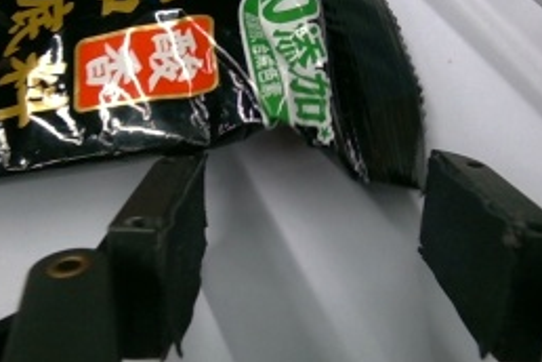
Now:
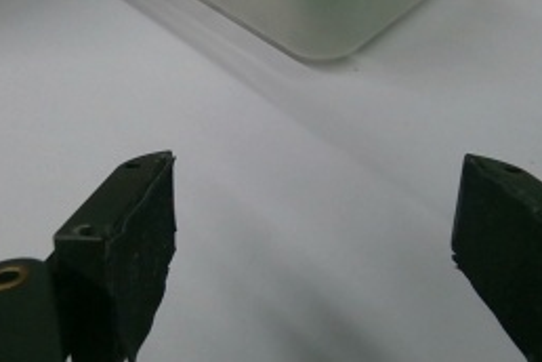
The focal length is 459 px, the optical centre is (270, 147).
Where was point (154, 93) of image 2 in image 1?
out of view
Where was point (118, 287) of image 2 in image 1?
on the gripper
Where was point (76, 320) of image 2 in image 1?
on the gripper
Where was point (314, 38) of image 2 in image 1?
out of view
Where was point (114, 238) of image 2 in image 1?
on the gripper
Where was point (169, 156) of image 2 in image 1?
on the gripper
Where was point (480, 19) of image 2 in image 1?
out of view
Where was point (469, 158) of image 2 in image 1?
on the gripper
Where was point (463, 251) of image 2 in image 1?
on the gripper
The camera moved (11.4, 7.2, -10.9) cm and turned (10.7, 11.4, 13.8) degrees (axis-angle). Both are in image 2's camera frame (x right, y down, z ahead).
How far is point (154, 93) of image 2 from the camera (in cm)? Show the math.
Same point in image 1: out of view, so can't triangulate
Depth by eye ≈ 20.6 cm
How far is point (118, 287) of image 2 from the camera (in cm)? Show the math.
Same point in image 1: it moves with the camera, so can't triangulate
Depth by eye ≈ 6.7 cm
